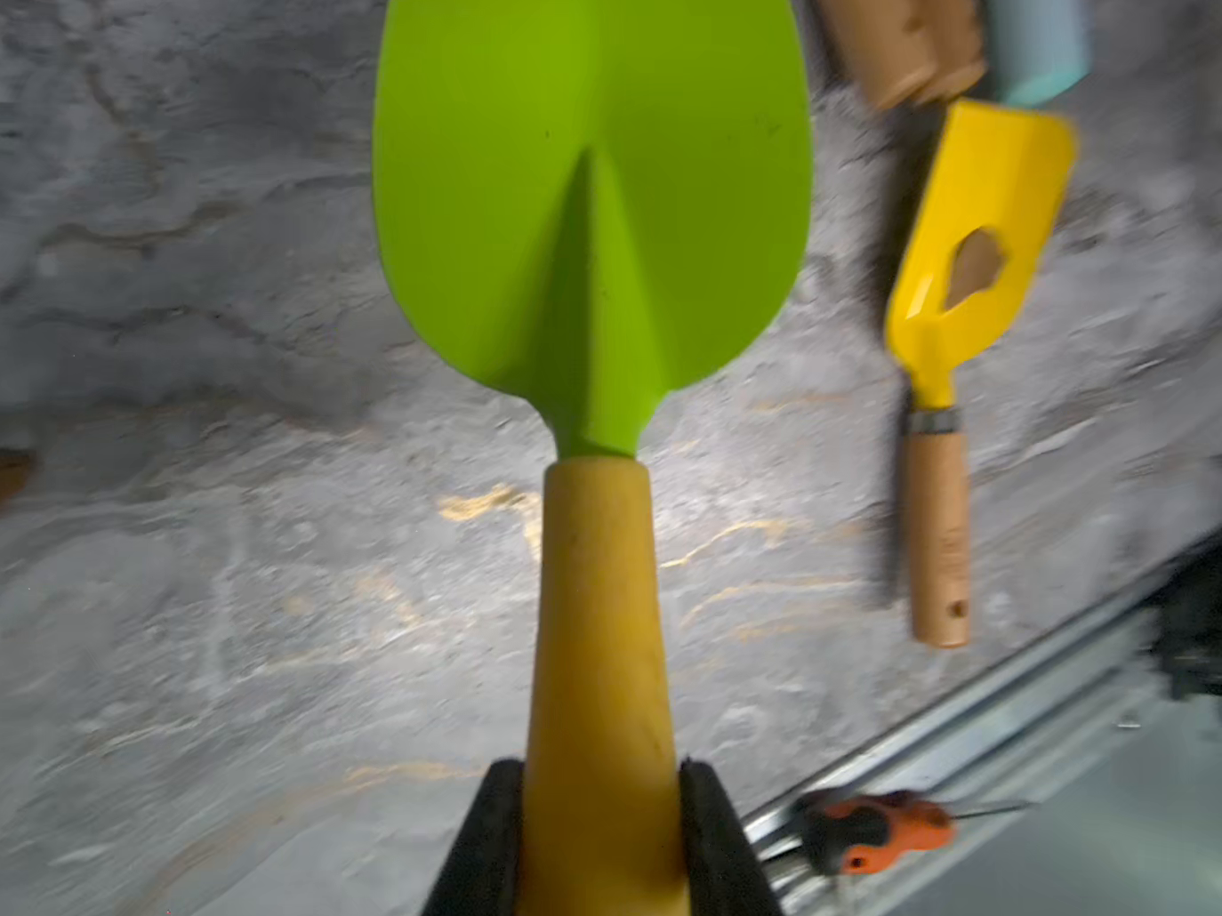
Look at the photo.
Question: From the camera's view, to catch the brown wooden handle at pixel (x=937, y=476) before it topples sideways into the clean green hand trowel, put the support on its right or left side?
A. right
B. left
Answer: B

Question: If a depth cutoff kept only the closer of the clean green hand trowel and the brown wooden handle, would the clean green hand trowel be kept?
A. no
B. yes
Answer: B

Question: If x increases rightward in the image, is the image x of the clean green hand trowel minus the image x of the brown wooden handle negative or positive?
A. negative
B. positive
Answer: A

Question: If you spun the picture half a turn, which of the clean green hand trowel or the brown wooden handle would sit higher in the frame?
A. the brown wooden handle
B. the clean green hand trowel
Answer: A

